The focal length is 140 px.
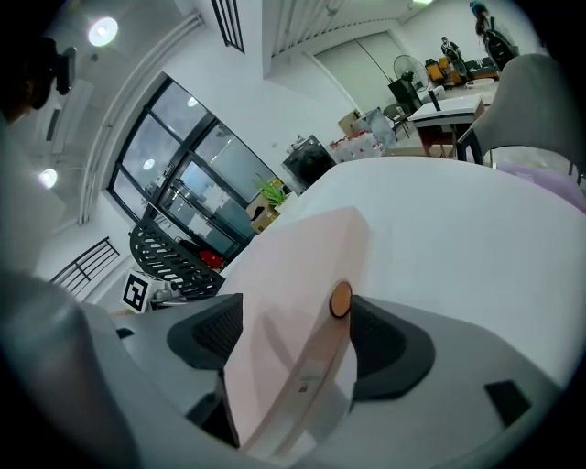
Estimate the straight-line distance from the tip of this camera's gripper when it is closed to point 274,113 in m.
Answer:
3.131

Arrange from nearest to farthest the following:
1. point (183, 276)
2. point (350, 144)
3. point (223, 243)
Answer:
1. point (183, 276)
2. point (350, 144)
3. point (223, 243)

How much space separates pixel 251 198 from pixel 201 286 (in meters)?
2.971

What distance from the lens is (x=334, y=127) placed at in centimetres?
245.6

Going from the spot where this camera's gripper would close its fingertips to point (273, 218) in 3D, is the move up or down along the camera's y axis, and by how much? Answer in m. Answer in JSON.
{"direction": "up", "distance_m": 0.253}

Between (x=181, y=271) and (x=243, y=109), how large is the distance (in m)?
3.076

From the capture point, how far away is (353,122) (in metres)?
2.321

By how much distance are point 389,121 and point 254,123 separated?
2763mm

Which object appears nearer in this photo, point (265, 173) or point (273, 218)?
point (273, 218)

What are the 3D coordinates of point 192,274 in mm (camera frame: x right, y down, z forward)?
(-279, 123, 323)

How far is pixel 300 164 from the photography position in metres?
1.868

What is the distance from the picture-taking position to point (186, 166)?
2474 millimetres

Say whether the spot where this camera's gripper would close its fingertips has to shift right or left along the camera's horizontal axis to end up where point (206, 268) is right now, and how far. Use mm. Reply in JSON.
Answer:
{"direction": "left", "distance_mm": 242}

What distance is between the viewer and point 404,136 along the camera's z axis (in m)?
2.086

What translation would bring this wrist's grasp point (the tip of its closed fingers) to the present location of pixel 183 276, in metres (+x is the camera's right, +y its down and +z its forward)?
(-0.291, 0.072, 0.200)

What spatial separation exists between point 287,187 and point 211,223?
6.737 feet

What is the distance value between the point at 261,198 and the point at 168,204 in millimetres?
2444

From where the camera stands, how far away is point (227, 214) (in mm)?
3099

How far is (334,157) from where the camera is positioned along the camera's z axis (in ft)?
7.021

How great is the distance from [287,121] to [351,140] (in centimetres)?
127.3

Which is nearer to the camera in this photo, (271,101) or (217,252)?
(271,101)

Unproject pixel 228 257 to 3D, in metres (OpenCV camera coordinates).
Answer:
(-1.793, 0.768, 3.550)

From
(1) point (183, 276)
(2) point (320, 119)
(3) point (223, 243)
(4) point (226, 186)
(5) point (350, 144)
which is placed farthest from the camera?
(3) point (223, 243)

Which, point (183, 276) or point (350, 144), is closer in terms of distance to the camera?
point (183, 276)

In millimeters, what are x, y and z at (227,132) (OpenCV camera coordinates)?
(-1398, -2054, 2401)

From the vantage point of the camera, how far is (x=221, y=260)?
3110mm

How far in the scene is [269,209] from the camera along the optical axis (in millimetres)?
2380
